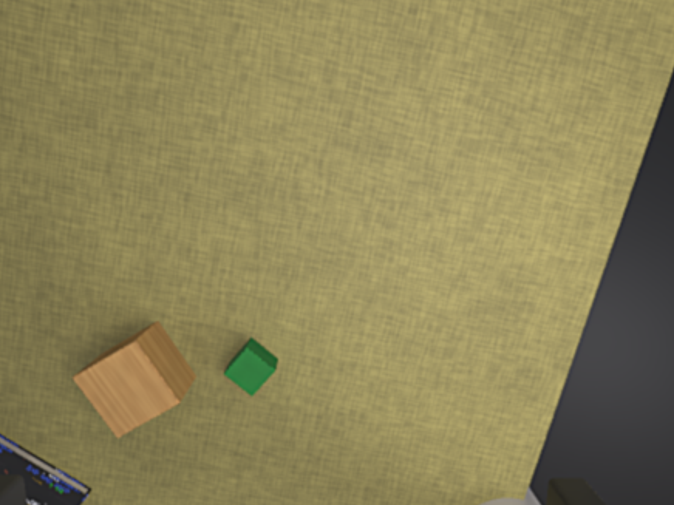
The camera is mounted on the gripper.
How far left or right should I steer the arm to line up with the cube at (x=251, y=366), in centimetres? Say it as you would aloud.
five centimetres to the left
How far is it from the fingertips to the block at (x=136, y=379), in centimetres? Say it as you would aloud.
twenty-eight centimetres
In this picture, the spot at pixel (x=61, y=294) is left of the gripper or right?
left
